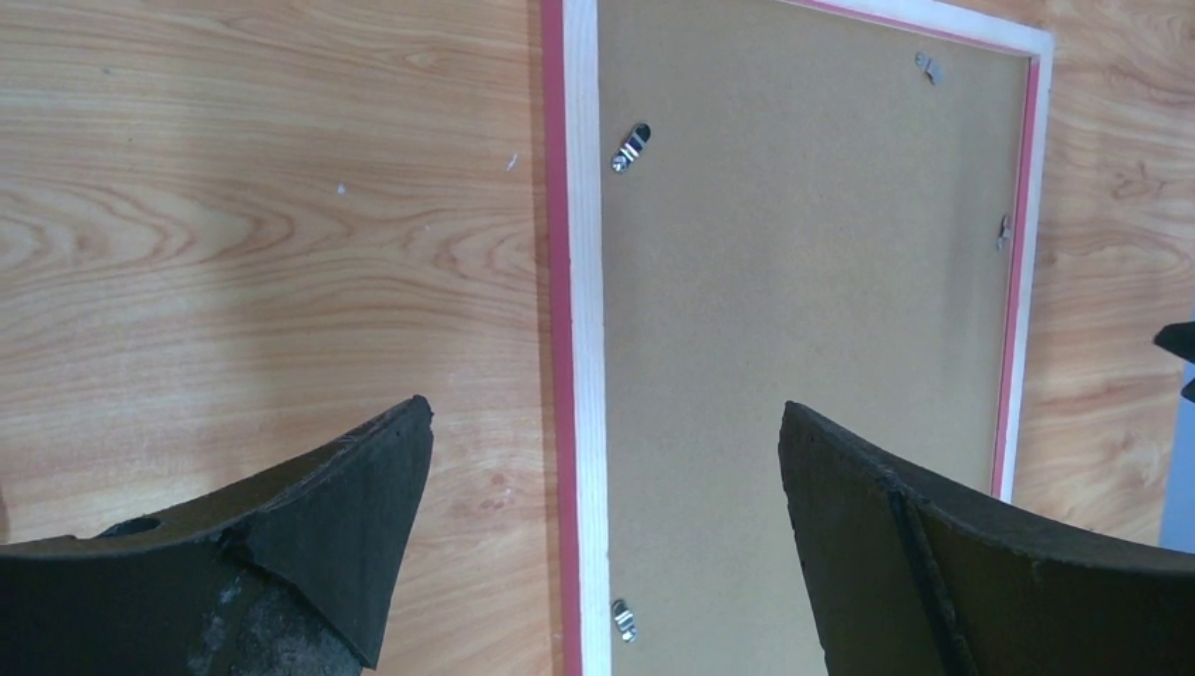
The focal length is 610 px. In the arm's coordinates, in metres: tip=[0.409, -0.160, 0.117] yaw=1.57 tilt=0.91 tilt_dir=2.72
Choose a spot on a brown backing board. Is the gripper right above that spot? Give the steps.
Brown backing board: pixel (810, 200)
Going straight down, the gripper lands at: (477, 364)
Error right in the image ≈ 0.173 m
Error up in the image ≈ 0.077 m
Image right, in the arm's axes = (cos(yaw), sin(yaw)) = (cos(1.57), sin(1.57)) = (0.001, 1.000)
Image up, in the arm's axes = (-sin(yaw), cos(yaw)) = (-1.000, 0.001)
Move = error right × image right + error up × image up = 0.173 × (0.001, 1.000) + 0.077 × (-1.000, 0.001) = (-0.077, 0.173) m
Target = tip + move = (0.409, -0.160) + (-0.077, 0.173) = (0.332, 0.013) m
Length of the move = √((-0.077)² + 0.173²) = 0.189 m
Lined up (within 0.02 m)? 0.189 ≥ 0.02, so no
